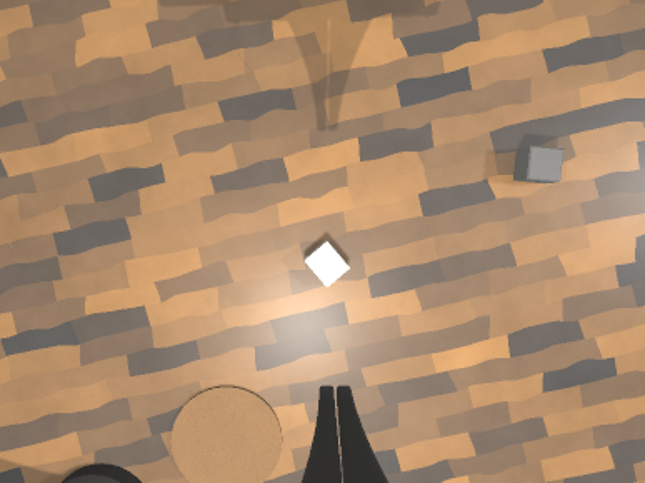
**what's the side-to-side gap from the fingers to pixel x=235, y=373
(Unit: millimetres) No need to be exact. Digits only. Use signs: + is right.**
-77

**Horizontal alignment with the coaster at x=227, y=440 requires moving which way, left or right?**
left

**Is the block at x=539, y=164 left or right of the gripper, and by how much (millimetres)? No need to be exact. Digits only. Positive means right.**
171

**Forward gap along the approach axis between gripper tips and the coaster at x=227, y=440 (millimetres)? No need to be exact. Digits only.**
234

